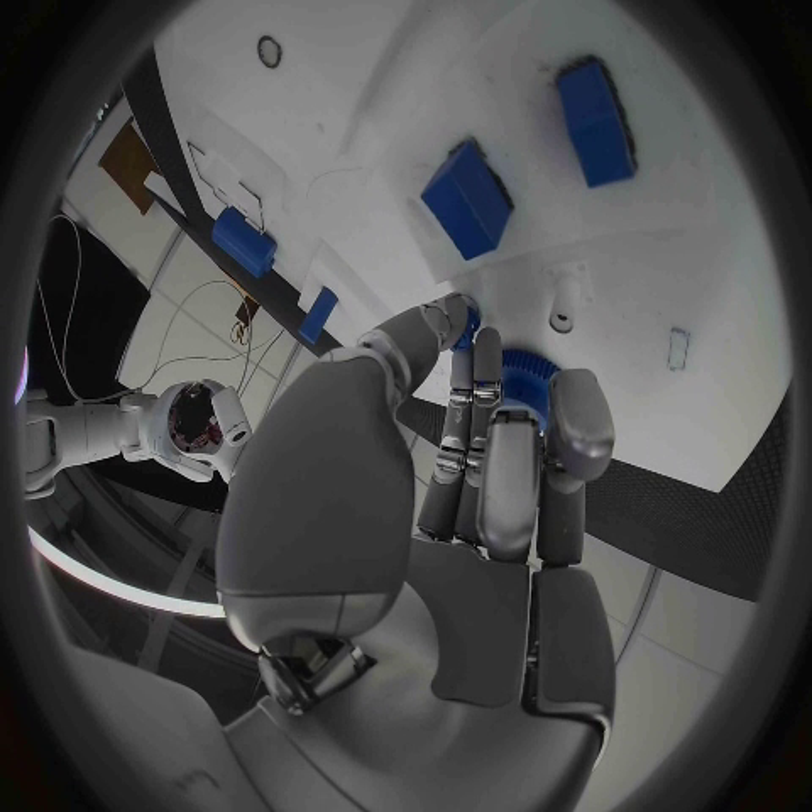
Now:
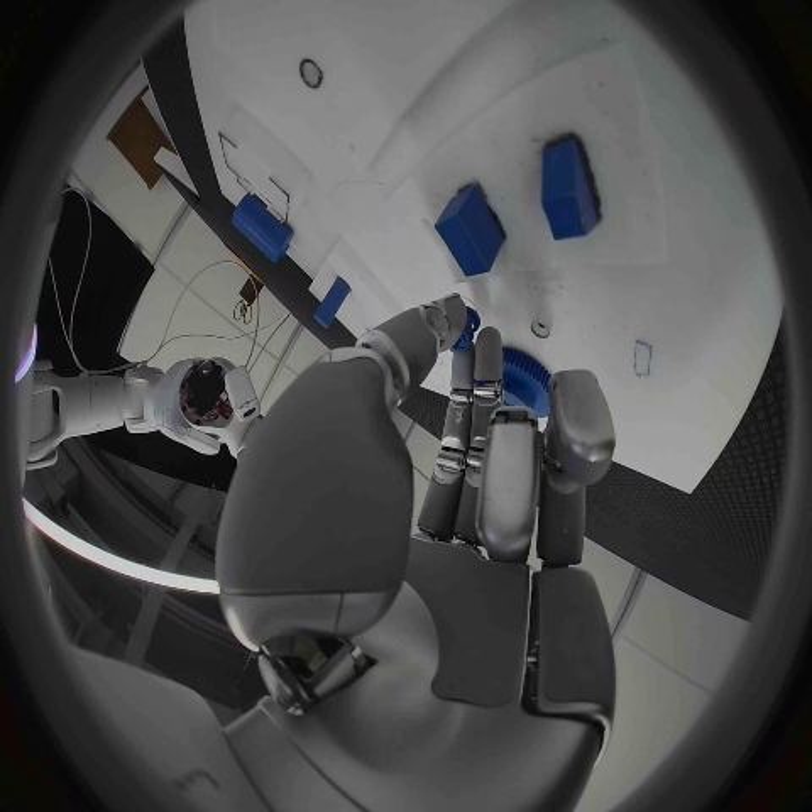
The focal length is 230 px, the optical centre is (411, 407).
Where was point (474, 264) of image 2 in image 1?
[478, 242]
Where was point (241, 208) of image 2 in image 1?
[220, 223]
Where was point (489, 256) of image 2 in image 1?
[495, 230]
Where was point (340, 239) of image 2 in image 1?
[322, 243]
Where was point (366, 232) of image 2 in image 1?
[348, 231]
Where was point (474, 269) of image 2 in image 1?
[478, 249]
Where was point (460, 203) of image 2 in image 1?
[453, 162]
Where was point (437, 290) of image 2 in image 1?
[432, 289]
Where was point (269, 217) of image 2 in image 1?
[249, 229]
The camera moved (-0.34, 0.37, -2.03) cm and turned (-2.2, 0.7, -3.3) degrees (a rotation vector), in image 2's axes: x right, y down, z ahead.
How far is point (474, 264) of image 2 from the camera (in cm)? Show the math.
Match in image 1: (478, 242)
Lens distortion: too large to triangulate
Depth by eye ≈ 7.2 cm
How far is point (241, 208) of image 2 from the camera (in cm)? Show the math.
Match in image 1: (220, 223)
Lens distortion: too large to triangulate
Depth by eye ≈ 14.3 cm
